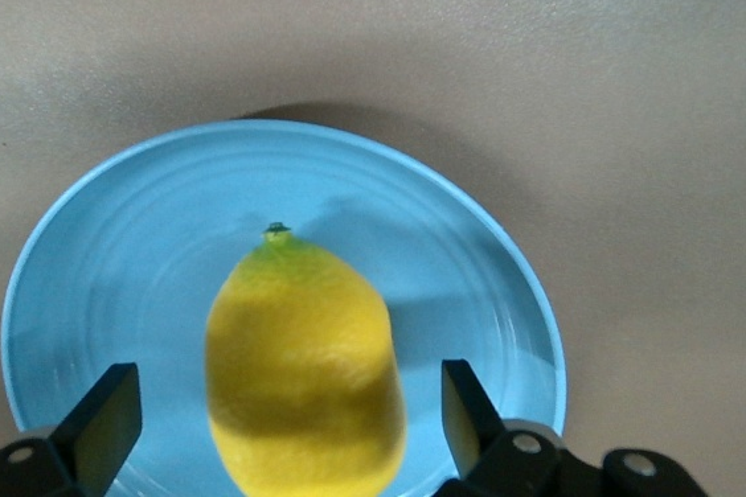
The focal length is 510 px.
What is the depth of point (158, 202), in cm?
18.0
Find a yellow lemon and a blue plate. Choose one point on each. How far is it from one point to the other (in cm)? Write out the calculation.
Yellow lemon: at (303, 372), depth ≈ 13.3 cm
Blue plate: at (111, 258), depth ≈ 18.7 cm
Offset across the image ≈ 7.6 cm
Depth offset = 18.7 − 13.3 = 5.4 cm
Straight-line distance = √(offset across the image² + depth offset²) = √(7.6² + 5.4²) = 9.3 cm
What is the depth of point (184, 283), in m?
0.193
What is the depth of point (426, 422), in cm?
19.8
